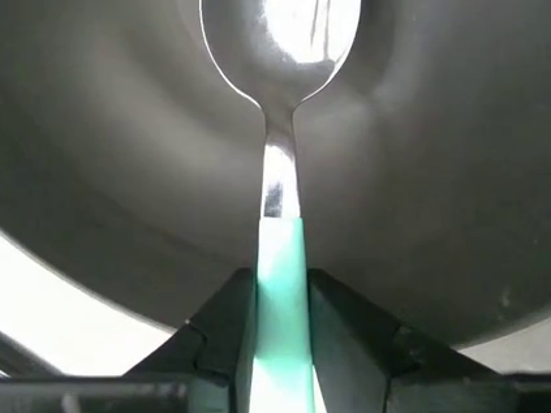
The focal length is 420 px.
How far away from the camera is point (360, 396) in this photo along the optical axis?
70mm

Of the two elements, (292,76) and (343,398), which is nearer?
(343,398)

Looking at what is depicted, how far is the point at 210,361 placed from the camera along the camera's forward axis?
6.0cm

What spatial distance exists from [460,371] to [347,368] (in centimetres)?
2.1

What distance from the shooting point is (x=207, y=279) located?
0.117 m

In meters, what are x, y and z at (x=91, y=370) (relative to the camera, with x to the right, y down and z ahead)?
(-0.166, 0.148, 0.363)

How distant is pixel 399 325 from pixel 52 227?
86 millimetres

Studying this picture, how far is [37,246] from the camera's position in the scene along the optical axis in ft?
0.331

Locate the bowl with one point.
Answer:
(86, 150)

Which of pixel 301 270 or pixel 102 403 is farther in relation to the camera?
pixel 301 270

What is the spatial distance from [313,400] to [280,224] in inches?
1.59

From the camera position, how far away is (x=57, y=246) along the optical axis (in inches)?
4.09

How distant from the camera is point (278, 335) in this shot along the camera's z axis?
0.310ft

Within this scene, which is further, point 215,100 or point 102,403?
point 215,100

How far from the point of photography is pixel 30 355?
0.398m

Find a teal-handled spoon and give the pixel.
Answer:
[280, 33]

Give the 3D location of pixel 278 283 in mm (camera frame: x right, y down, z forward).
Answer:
(0, 18, 98)

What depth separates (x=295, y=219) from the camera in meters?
0.104

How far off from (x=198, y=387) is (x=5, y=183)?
0.091 m
